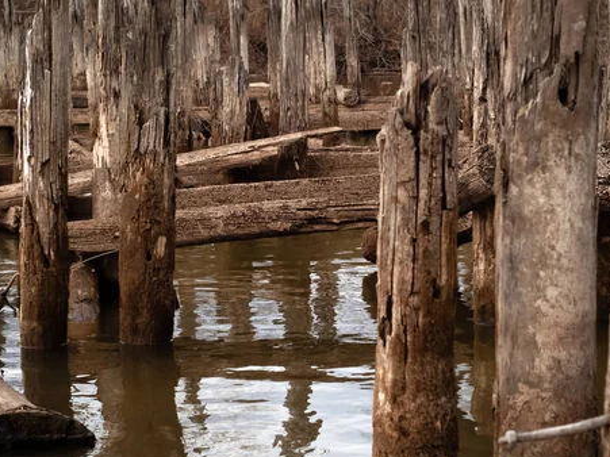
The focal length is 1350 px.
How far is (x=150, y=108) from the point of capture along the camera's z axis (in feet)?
26.4

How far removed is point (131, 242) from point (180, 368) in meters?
0.82

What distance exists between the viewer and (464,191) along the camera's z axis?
330 inches

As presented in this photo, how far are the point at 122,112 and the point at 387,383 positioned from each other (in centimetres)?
327

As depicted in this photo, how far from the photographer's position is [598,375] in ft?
25.1

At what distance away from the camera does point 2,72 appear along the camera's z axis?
1911 centimetres

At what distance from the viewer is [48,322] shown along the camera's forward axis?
8286mm

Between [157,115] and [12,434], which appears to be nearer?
[12,434]

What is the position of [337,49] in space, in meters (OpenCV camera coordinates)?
(0.75, -4.14, 31.27)

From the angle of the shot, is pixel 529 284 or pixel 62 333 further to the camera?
pixel 62 333

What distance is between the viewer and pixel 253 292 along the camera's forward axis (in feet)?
34.4

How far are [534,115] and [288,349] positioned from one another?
3871mm

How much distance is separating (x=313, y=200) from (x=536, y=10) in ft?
14.8

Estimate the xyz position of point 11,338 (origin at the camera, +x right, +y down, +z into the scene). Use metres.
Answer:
(-1.92, 0.72, 8.84)

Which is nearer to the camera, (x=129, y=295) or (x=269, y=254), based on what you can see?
(x=129, y=295)

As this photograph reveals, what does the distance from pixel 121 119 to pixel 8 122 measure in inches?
428

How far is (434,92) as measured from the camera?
5539mm

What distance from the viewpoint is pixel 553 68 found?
506 centimetres

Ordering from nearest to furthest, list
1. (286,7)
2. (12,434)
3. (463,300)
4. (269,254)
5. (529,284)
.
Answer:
1. (529,284)
2. (12,434)
3. (463,300)
4. (269,254)
5. (286,7)

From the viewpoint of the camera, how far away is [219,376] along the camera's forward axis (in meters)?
8.03

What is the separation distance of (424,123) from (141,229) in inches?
121

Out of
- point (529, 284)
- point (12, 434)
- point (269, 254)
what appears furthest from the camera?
point (269, 254)

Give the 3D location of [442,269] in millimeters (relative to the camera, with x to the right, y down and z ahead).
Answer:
(560, 167, 5503)
